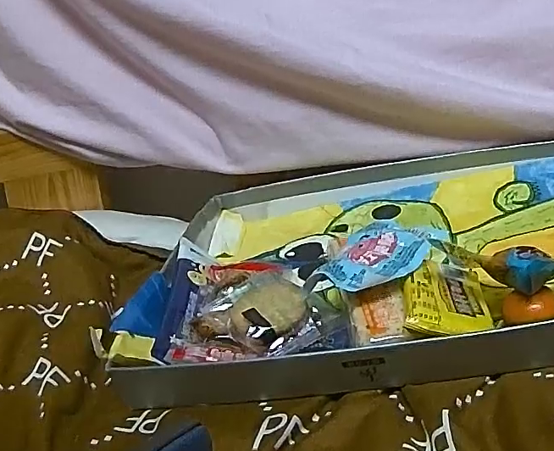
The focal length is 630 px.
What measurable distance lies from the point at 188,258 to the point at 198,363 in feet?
0.49

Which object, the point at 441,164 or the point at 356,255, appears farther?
the point at 441,164

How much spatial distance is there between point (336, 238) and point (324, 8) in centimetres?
20.3

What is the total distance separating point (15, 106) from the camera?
59.8cm

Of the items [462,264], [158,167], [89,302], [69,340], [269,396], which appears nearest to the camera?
[269,396]

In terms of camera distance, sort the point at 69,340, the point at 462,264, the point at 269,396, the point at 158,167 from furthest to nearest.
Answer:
the point at 158,167 → the point at 69,340 → the point at 462,264 → the point at 269,396

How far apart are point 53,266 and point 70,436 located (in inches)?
6.92

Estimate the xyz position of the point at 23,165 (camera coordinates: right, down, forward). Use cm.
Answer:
(-26.8, -6.4, 62.4)

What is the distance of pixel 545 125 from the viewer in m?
0.50

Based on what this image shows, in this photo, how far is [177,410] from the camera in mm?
373

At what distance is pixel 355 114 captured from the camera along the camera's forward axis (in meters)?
0.53

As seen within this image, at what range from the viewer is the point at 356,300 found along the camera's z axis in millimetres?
367

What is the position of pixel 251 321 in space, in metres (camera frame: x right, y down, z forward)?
(-0.016, 0.056, 0.375)

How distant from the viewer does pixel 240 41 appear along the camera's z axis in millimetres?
519

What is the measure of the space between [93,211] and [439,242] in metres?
0.34

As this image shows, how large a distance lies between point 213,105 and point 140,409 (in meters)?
0.28

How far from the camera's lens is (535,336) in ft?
0.99

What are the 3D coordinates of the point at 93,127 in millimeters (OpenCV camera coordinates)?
(-176, -93, 581)

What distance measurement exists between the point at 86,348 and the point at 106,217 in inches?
6.76

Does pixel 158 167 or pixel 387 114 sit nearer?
pixel 387 114

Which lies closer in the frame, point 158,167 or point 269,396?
point 269,396

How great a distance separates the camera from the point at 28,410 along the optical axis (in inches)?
15.02

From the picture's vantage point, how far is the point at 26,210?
58.1 centimetres
